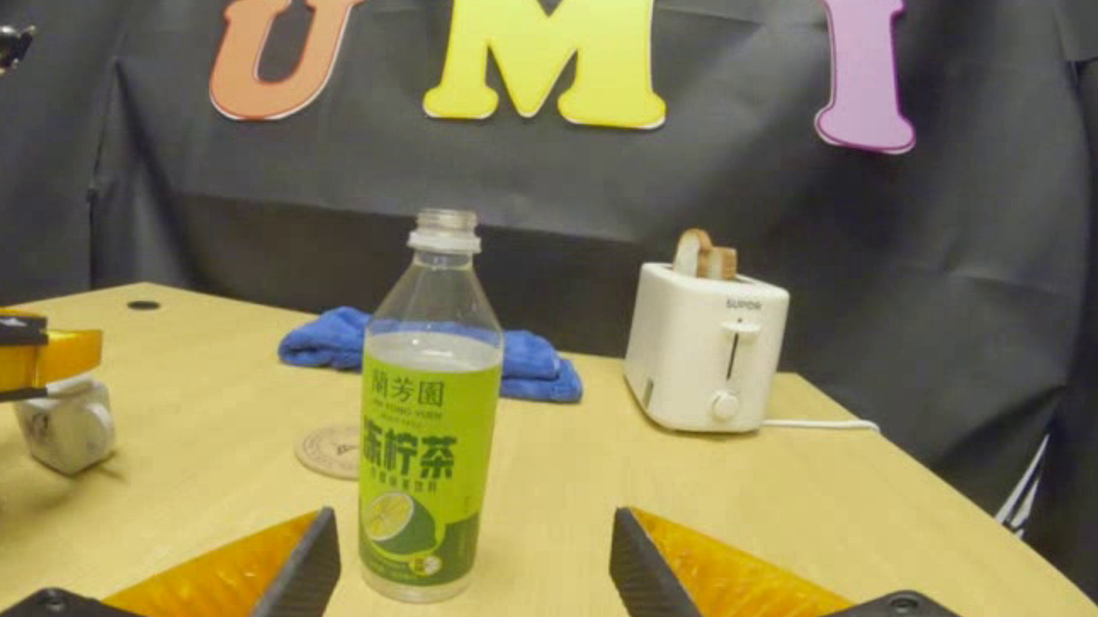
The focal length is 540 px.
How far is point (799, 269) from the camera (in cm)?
64.0
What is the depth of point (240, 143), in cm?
87.7
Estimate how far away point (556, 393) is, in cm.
55.7
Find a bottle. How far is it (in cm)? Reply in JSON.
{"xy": [432, 344], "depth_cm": 20.3}
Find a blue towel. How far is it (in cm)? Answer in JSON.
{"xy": [318, 344], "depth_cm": 59.2}
